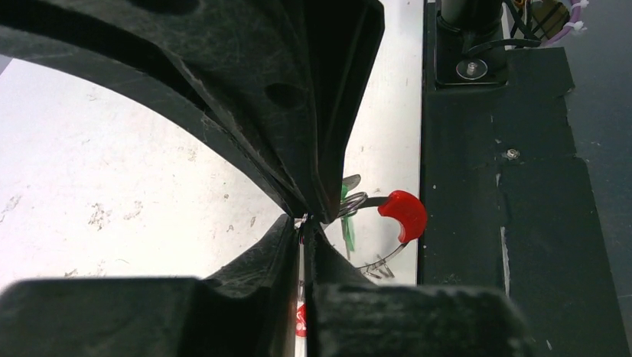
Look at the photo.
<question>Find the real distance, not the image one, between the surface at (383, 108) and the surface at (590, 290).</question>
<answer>roughly 9.3 inches</answer>
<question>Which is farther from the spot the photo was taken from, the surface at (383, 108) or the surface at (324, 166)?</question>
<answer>the surface at (383, 108)</answer>
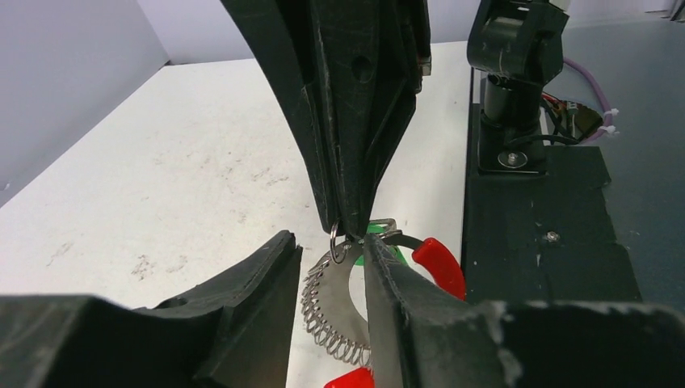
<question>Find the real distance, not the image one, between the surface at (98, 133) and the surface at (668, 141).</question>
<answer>roughly 34.4 inches</answer>
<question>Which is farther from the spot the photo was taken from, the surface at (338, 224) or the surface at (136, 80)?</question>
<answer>the surface at (136, 80)</answer>
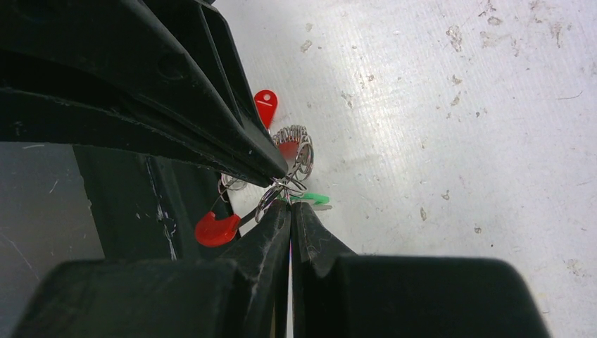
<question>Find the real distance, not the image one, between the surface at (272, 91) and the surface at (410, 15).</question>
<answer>roughly 5.2 inches</answer>
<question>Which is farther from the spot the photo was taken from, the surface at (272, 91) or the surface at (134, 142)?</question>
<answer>the surface at (272, 91)</answer>
